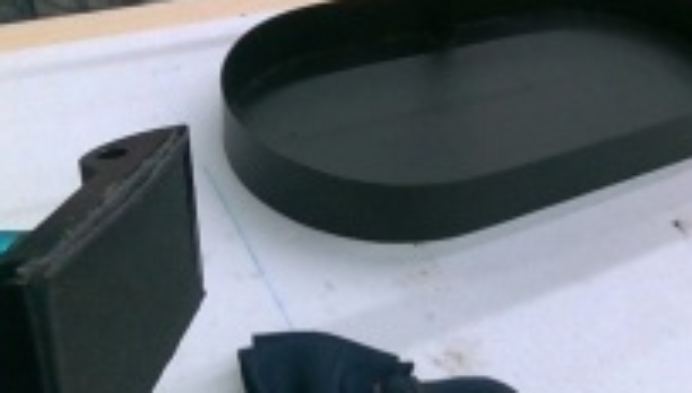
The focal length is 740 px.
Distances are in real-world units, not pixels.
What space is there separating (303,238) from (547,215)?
104mm

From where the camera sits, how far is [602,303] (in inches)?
10.81

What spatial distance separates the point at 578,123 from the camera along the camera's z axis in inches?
14.43

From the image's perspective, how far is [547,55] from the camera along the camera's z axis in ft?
1.366

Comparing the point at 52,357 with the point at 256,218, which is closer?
the point at 52,357

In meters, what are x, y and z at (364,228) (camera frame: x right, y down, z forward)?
(0.008, 0.012, 0.292)

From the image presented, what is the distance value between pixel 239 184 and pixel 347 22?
12.8 centimetres

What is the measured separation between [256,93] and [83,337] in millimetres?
307

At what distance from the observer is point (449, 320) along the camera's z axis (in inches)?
10.52

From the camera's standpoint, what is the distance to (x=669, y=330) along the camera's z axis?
0.266 meters

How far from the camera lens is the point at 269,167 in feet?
0.970

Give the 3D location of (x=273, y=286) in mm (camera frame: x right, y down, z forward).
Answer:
(-26, 32, 277)

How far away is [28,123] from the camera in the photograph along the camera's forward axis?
0.348 metres

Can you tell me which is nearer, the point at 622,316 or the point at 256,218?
the point at 622,316

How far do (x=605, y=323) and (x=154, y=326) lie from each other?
0.215 m

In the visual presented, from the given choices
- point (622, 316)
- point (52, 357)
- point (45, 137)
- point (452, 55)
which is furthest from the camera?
point (452, 55)

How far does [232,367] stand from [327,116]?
0.488 ft

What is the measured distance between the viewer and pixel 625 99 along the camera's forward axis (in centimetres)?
38.5

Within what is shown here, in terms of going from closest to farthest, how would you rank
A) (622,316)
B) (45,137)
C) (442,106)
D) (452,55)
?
(622,316)
(45,137)
(442,106)
(452,55)

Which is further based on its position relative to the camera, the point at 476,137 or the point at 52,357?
the point at 476,137

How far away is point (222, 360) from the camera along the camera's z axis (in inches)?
9.92

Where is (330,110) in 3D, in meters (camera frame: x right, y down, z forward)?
(-0.007, -0.043, 0.364)

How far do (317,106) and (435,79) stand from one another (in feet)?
0.230
